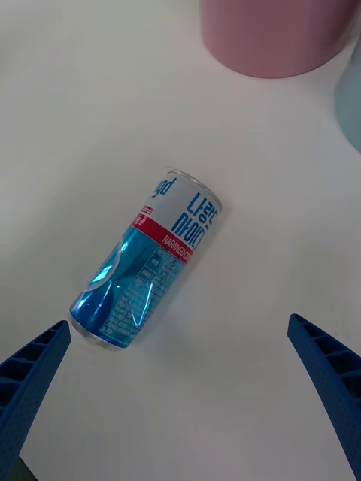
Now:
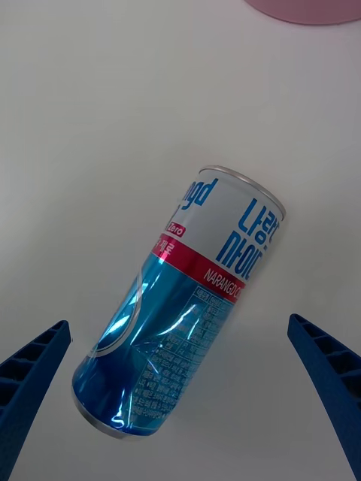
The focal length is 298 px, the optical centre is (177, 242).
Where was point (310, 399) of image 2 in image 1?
[235, 336]
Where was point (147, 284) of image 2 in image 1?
[125, 244]
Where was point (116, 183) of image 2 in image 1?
[108, 180]
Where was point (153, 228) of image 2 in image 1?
[133, 214]
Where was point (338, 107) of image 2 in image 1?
[271, 136]
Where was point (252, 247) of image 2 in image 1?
[196, 224]
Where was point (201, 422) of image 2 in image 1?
[159, 352]
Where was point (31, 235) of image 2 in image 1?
[40, 215]
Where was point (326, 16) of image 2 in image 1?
[266, 73]
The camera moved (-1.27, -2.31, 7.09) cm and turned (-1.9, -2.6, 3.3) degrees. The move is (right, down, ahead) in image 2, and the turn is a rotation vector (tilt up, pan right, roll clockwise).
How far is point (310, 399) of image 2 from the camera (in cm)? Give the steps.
Match in image 1: (235, 336)
Lens distortion: small
Without the rotation = (235, 336) rotated by (1.9, 2.6, -3.3) degrees = (254, 322)
Disparity in y = 322 − 399 = -77 px
Pixels from centre = 322 − 242 = 80 px
Depth = (focal length × move down − pixels from centre × move ahead) ÷ disparity = (298 × (-2.31) − 80 × 7.09) ÷ (-77) = (-688.38 − 567.2) ÷ (-77) = -1255.58 ÷ (-77) = 16.3 cm
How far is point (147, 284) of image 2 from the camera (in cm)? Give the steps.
Match in image 1: (125, 244)
Lens distortion: small
Without the rotation = (125, 244) rotated by (1.9, 2.6, -3.3) degrees = (139, 237)
Disparity in y = 237 − 284 = -47 px
Pixels from centre = 237 − 242 = -5 px
Depth = (focal length × move down − pixels from centre × move ahead) ÷ disparity = (298 × (-2.31) − (-5) × 7.09) ÷ (-47) = (-688.38 − (-35.45)) ÷ (-47) = -652.93 ÷ (-47) = 13.9 cm
